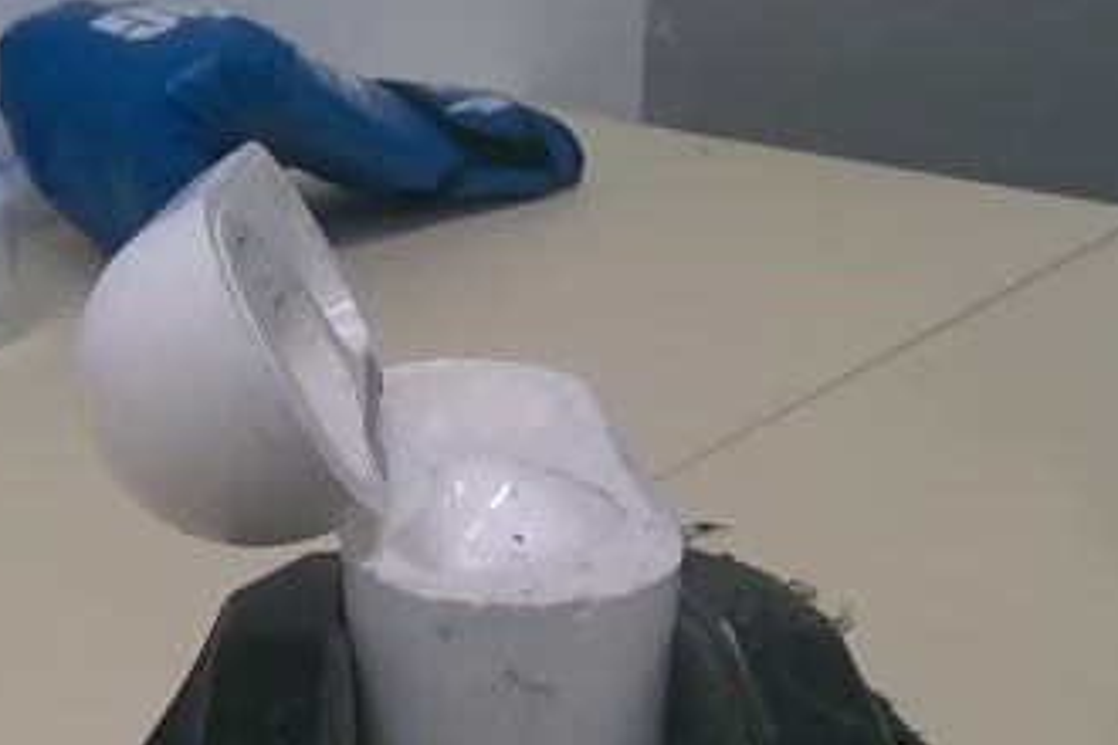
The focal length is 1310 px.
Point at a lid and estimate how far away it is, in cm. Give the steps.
Location: (235, 380)
Edges: (155, 220), (307, 538)
Apparent size = √((307 − 155)² + (538 − 220)²) = 352 px
Real size ≈ 2.1 cm
Depth = focal length × real size / apparent size = 1310 × 2.1 / 352 = 7.8 cm
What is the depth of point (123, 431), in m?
0.077
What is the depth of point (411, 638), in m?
0.075
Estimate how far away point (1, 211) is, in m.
0.524
